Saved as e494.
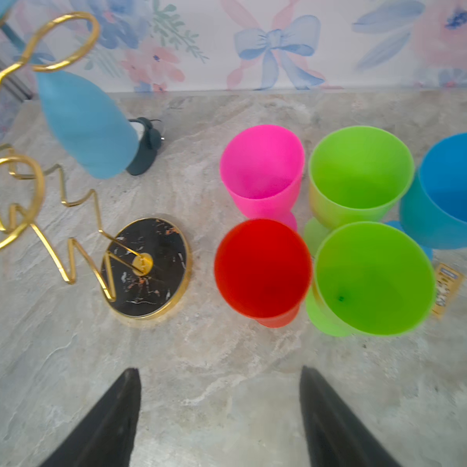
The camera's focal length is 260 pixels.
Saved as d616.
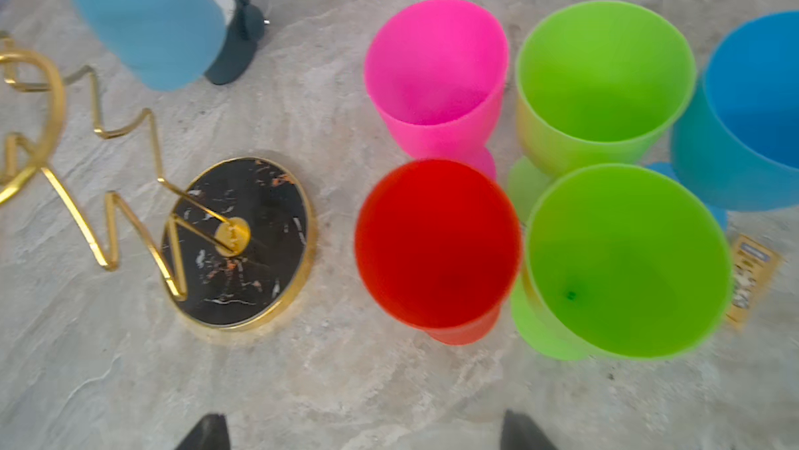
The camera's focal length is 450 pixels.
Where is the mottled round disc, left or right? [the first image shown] left
